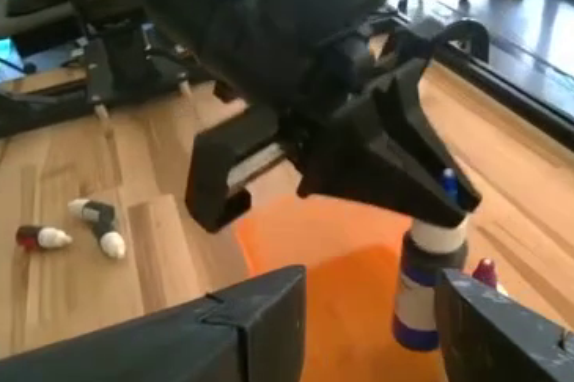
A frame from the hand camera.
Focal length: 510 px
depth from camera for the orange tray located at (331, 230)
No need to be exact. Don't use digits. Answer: sixteen inches
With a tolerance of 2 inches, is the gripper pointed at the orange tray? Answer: no
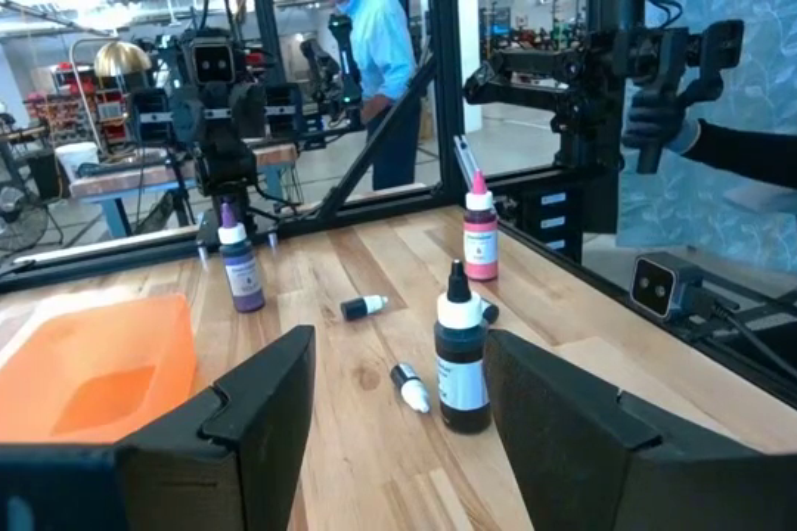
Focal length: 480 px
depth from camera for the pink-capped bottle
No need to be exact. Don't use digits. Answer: twenty inches
